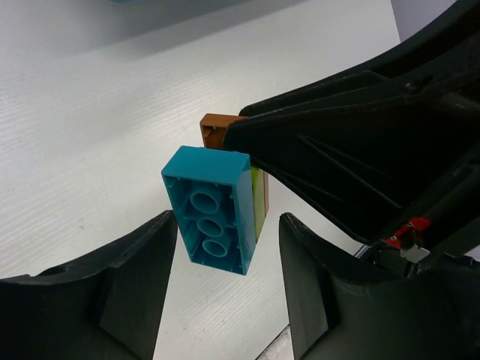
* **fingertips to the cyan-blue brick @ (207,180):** 1.7 in.
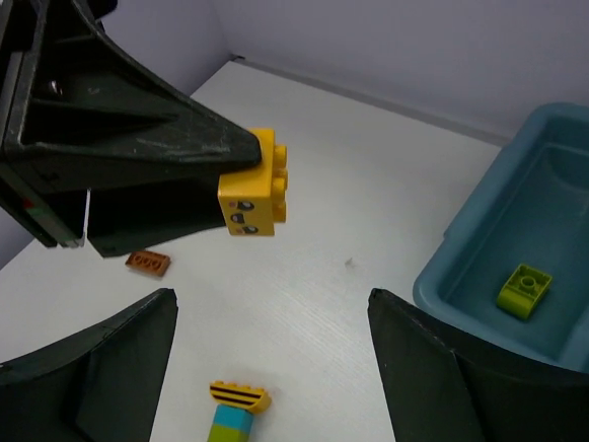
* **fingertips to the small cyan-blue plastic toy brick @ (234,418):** 11.9 in.
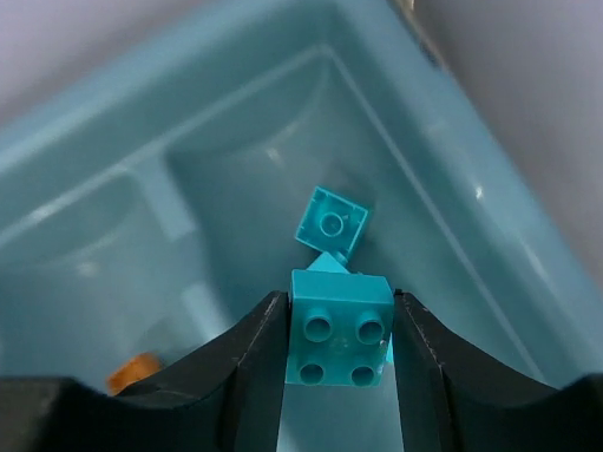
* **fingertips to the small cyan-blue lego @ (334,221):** 3.9 in.
